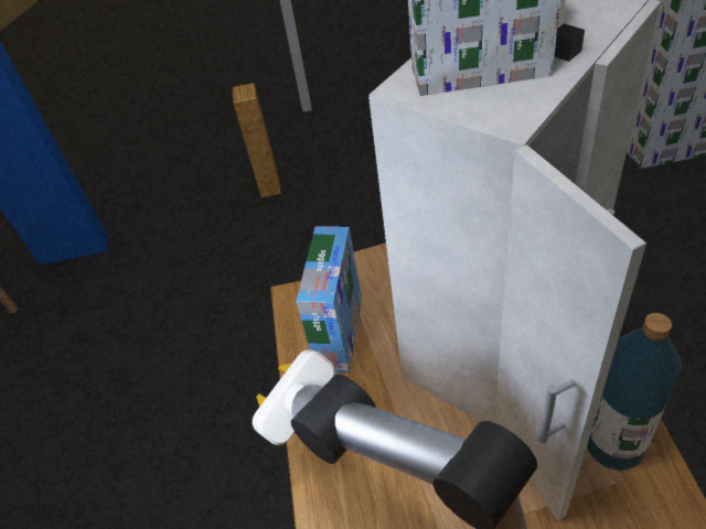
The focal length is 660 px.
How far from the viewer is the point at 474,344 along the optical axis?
0.939m

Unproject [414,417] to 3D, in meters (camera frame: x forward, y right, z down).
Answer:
(1.102, 0.103, 0.256)

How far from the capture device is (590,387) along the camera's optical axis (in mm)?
703

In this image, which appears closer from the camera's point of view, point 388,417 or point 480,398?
point 388,417

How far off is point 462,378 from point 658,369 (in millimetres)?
296

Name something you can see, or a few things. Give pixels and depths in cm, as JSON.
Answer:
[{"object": "bottle", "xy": [634, 395], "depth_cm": 85.1}, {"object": "box", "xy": [331, 295], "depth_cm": 104.0}, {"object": "block", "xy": [568, 42], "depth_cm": 72.5}]

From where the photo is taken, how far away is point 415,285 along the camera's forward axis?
0.935m

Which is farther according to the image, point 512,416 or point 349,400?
point 512,416

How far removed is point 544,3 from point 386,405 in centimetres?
69.7

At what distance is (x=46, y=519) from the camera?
1.709 m

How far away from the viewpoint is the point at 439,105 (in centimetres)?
71.2

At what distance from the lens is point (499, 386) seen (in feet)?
3.128

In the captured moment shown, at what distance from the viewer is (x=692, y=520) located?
36.94 inches

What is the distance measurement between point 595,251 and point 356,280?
2.204 ft

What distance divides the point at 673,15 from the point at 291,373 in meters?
1.704

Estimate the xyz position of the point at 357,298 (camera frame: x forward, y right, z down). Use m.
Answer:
(1.245, 0.009, 0.064)

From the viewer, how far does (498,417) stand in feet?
3.321

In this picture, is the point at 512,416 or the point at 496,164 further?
the point at 512,416
